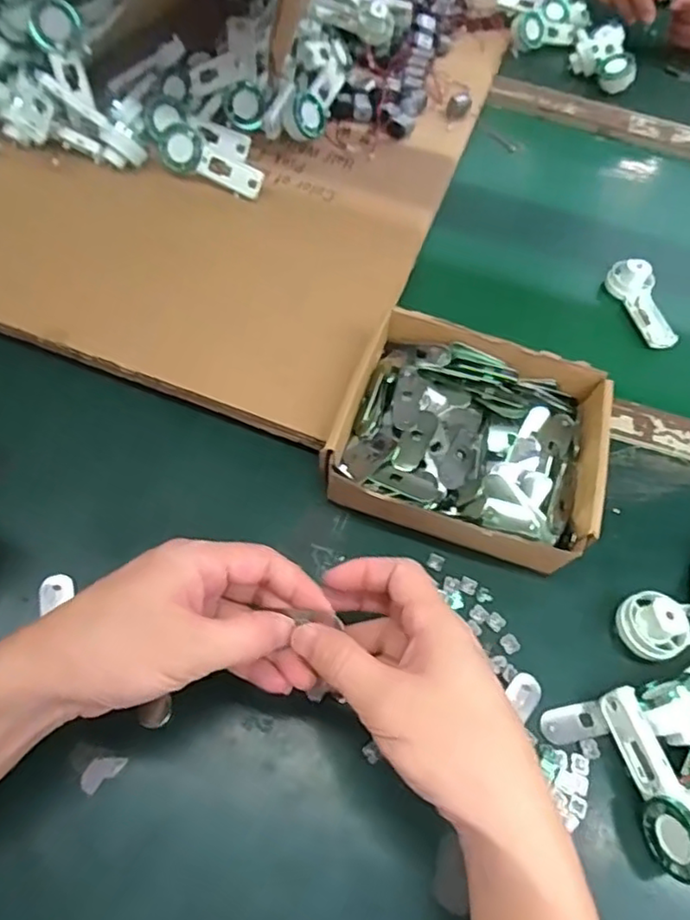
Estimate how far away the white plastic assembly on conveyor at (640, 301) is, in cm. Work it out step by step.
Edge pixels: (623, 259), (658, 350)
True size ≈ 8.6 cm
Apparent size = √((658 - 623)² + (350 - 259)²) = 97 px
Focal length ≈ 630 px
Distance = focal length · true size / apparent size = 630 · 8.6 / 97 = 55.9 cm
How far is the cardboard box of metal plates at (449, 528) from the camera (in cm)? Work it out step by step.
Edge pixels: (342, 401), (606, 490)
True size ≈ 18.8 cm
Apparent size = √((606 - 342)² + (490 - 401)²) = 279 px
Distance = focal length · true size / apparent size = 630 · 18.8 / 279 = 42.5 cm
